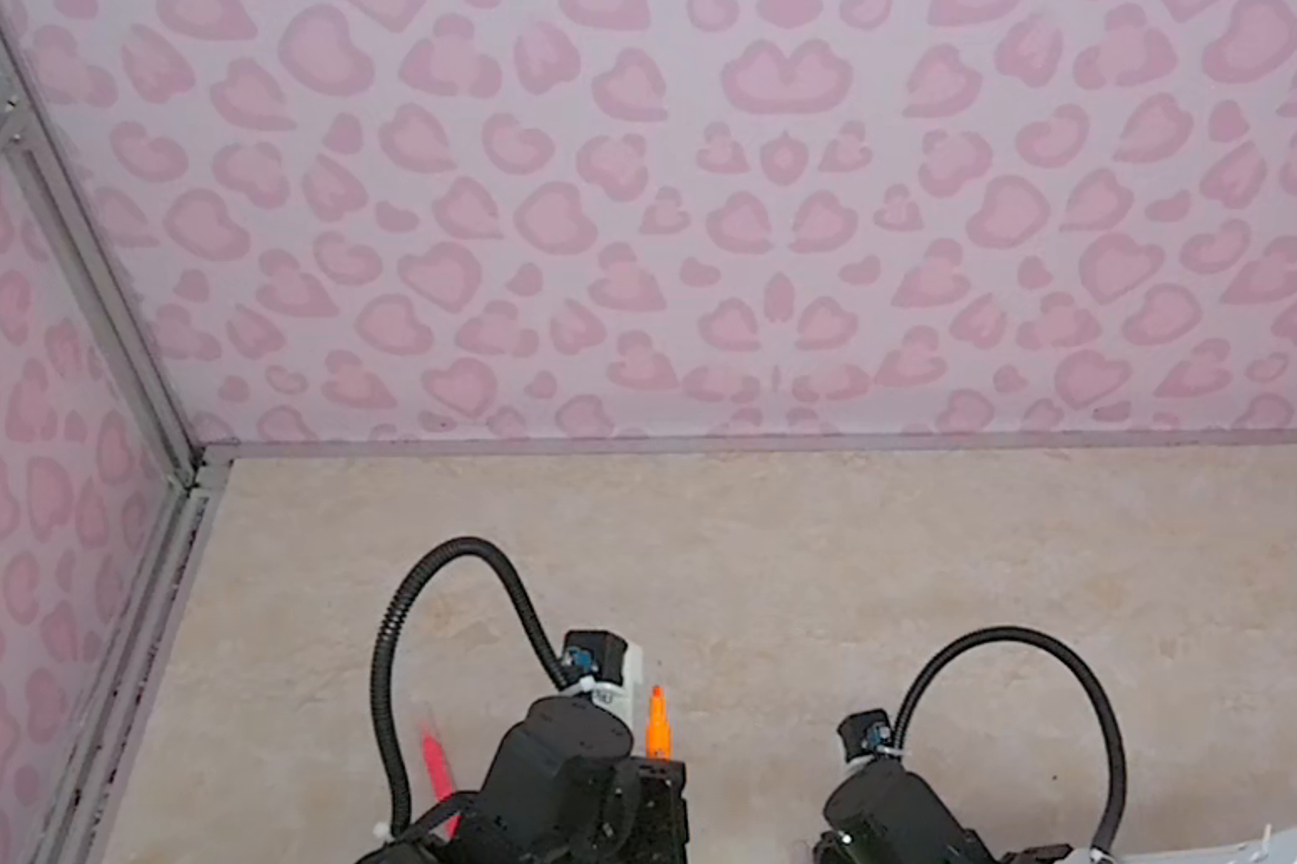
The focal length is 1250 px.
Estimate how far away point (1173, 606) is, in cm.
110.9
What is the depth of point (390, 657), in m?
0.598
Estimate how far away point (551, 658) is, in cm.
70.5
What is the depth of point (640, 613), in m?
1.109
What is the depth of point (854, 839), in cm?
74.8
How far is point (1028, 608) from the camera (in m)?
1.108
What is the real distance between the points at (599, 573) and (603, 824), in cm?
51.0
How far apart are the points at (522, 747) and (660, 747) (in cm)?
21.6
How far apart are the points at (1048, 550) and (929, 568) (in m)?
0.115
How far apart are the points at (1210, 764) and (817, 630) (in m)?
0.337
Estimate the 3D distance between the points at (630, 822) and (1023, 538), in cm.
58.4
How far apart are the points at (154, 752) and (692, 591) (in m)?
0.466
